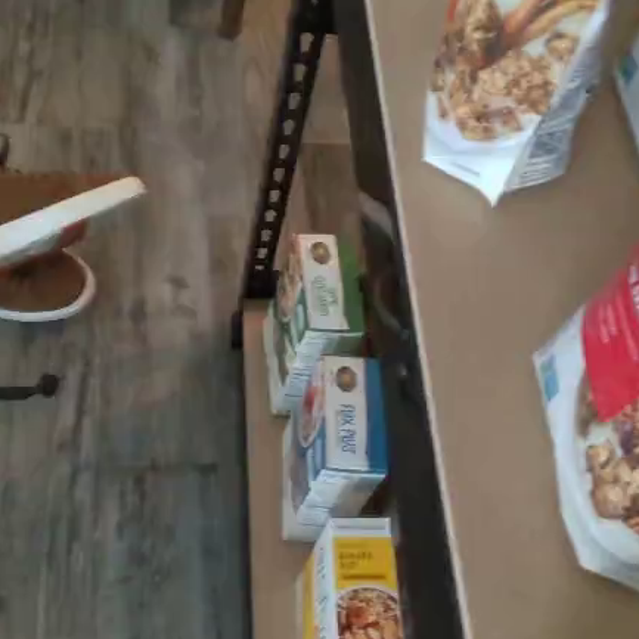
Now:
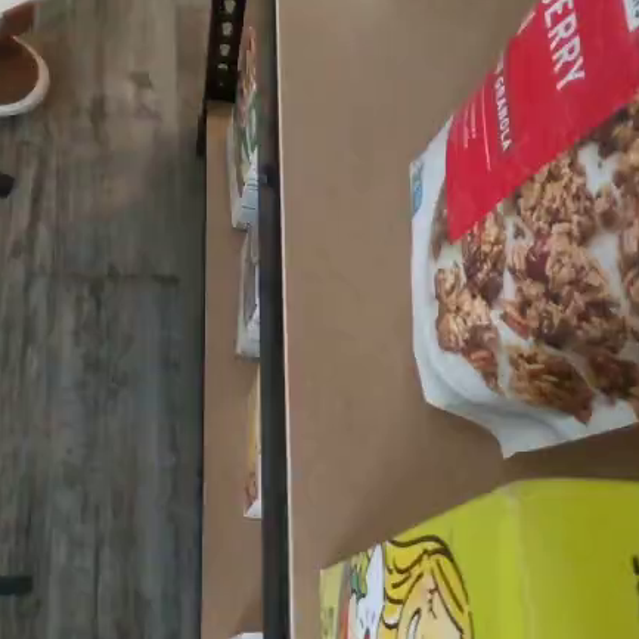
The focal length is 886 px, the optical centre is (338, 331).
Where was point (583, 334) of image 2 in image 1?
out of view
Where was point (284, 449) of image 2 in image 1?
[458, 616]
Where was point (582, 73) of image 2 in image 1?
out of view
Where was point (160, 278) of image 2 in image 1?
[200, 467]
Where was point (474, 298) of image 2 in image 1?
[633, 470]
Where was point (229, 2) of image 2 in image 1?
[270, 213]
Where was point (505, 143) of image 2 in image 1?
out of view
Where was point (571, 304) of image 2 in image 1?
out of view
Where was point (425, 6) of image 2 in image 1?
[524, 225]
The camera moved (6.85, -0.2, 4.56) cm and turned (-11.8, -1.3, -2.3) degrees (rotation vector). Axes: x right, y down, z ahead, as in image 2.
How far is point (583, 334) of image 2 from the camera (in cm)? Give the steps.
Same point in image 1: out of view, so can't triangulate
Depth by eye ≈ 23.2 cm
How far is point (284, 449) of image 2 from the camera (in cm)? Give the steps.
Same point in image 1: (458, 616)
Lens distortion: small
Without the rotation = (458, 616) rotated by (11.8, 1.3, 2.3) degrees = (465, 430)
Shift in x = 465 - 284 = 181 px
Pixels from centre = 465 - 338 = 127 px
Depth = (focal length * move right - pixels from centre * move ahead) / shift = (886 * 6.85 - 127 * 4.56) / 181 = (6069.1 - 579.12) / 181 = 5489.98 / 181 = 30.3 cm
